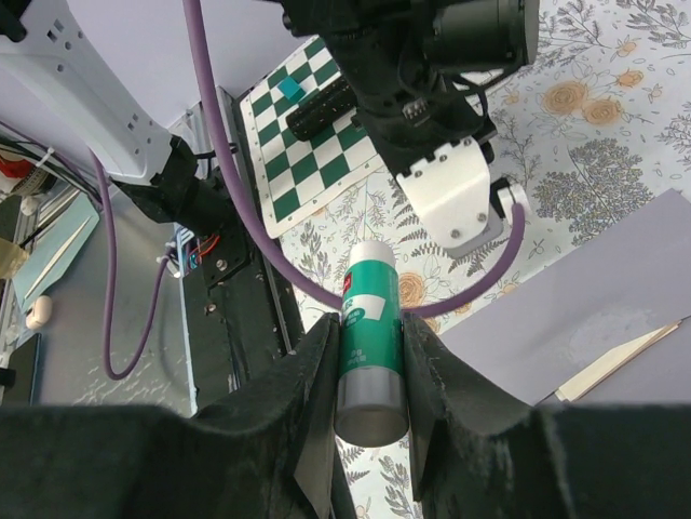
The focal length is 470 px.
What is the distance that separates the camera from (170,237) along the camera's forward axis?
69.9 centimetres

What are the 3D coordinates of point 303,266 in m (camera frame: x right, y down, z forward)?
(-0.045, 0.008, 0.524)

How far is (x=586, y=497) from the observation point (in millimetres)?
29

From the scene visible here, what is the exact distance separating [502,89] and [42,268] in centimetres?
85.2

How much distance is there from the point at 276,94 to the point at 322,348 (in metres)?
0.662

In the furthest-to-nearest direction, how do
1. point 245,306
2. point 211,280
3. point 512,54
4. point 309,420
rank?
point 211,280 > point 245,306 > point 512,54 > point 309,420

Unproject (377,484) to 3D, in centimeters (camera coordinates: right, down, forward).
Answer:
(2.6, 18.2, 37.2)

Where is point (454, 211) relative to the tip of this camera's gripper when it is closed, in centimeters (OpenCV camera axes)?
(6.2, -5.1, 15.0)

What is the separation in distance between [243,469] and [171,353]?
0.576 m

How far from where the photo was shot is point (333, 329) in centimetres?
12.7

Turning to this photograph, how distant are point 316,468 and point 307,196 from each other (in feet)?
1.624

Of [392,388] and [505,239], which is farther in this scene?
[505,239]

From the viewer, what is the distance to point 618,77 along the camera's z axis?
1.337ft

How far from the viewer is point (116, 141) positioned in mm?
461

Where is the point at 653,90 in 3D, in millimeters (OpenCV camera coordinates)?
(265, -145, 383)

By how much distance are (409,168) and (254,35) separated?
57.4cm

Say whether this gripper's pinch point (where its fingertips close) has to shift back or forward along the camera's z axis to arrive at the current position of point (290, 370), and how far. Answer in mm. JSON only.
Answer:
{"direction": "back", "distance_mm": 53}

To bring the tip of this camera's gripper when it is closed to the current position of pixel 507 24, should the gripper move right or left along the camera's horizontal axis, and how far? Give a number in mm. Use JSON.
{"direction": "right", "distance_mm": 71}

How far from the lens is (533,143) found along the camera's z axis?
0.428m

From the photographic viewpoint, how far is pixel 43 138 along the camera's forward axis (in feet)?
2.651

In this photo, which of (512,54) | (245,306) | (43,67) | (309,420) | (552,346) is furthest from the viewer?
(245,306)

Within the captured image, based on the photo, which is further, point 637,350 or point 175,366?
point 175,366

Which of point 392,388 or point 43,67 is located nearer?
point 392,388

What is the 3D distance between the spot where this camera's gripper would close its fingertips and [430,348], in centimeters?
4.3

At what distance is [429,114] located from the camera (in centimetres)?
30.7

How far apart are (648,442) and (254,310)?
0.521 metres

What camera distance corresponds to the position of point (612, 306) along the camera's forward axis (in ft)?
1.075
